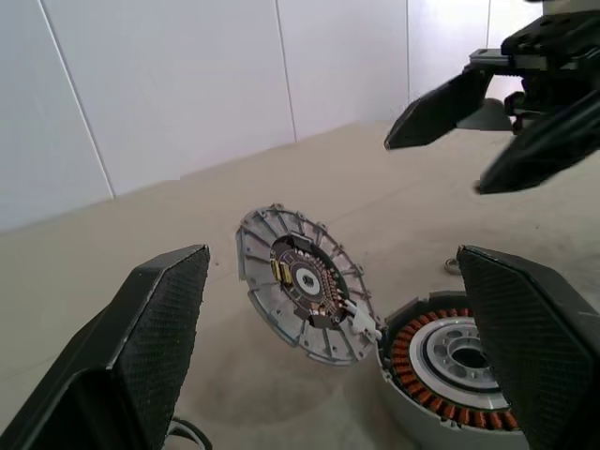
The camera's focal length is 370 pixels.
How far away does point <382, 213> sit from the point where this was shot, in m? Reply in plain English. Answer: Point <382, 213> appears at a camera distance of 0.385 m.
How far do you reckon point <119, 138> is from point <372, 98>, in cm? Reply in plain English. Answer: Point <119, 138> and point <372, 98> sit about 56.6 cm from each other.
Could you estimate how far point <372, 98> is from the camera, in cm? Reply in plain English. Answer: Seen from the camera, point <372, 98> lies at a depth of 86.0 cm.
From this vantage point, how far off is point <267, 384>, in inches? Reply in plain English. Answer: The estimated depth of point <267, 384> from the camera is 7.8 in.
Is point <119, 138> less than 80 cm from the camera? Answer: yes
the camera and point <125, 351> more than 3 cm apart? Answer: yes
